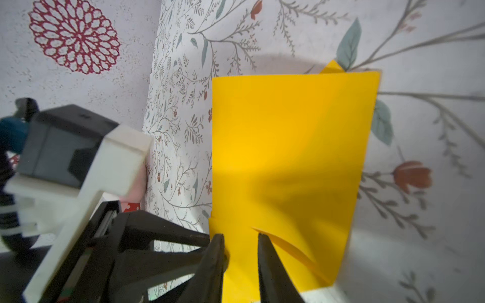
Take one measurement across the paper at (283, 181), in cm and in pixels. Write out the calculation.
Real span ~ 10.3 cm
Edge pixels: (213, 180), (358, 184)
Span in the image = sqrt((358 - 213)**2 + (184 - 180)**2) = 145 px
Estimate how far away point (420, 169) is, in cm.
6.8
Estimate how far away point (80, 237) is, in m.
0.12
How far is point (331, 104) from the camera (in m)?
0.09
